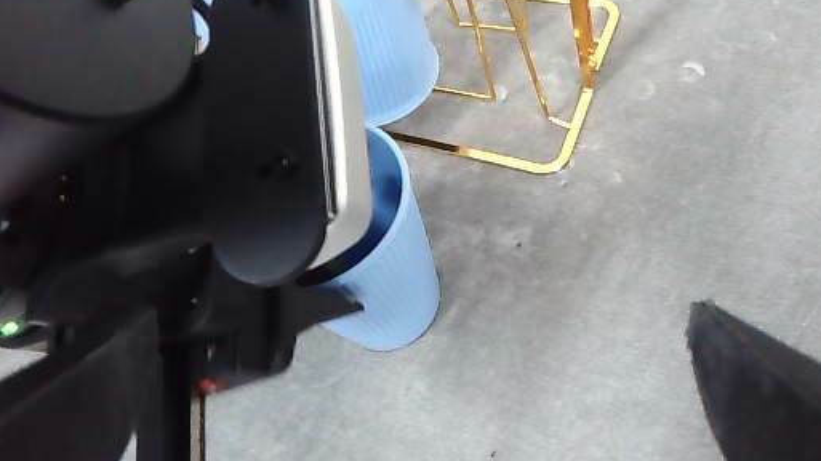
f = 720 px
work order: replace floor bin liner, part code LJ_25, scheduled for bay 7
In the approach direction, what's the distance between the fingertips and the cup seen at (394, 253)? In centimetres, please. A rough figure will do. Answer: About 15cm.
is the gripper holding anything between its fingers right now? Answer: no, the space between the dark fingers looks empty, with just grey floor showing.
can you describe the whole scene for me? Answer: the camera looks down at a grey, slightly scuffed floor, with dark robot parts filling much of the left side. behind them are light blue ribbed bins, and a shiny gold metal frame stands near the top. a dark gripper finger also pokes in at the lower right.
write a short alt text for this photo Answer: a wrist camera view of black robot hardware over a grey floor, with light blue bins and a gold metal frame nearby.
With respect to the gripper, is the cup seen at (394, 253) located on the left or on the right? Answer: Left.
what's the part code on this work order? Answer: the part code is LJ_25.
